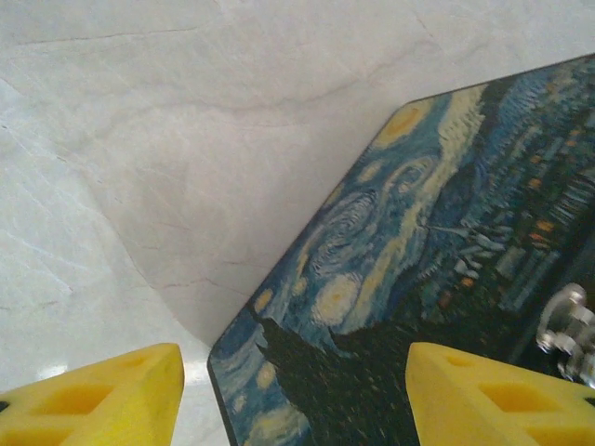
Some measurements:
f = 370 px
Prompt: What is the depth value of the lid at pixel (437, 242)?
Options: 3.1 cm | 5.3 cm | 9.2 cm | 15.8 cm
Response: 15.8 cm

Prompt: How far is the lid at pixel (437, 242) located from the table at pixel (187, 111)?
Options: 17.5 cm | 11.4 cm
Response: 17.5 cm

Prompt: Between the table at pixel (187, 111) and the point at (96, 382), what's closest to the camera?
Options: the table at pixel (187, 111) | the point at (96, 382)
Response: the point at (96, 382)

Prompt: Determine the distance from the point at (338, 175) to the point at (549, 124).
Options: 7.8 cm | 14.8 cm | 53.5 cm | 28.1 cm
Response: 14.8 cm

Prompt: how far away is the point at (257, 88) from the camera in this shot
Options: 13.6 cm | 25.2 cm
Response: 25.2 cm

Prompt: Report the depth value at the point at (549, 124).
Options: 8.0 cm | 15.0 cm
Response: 15.0 cm

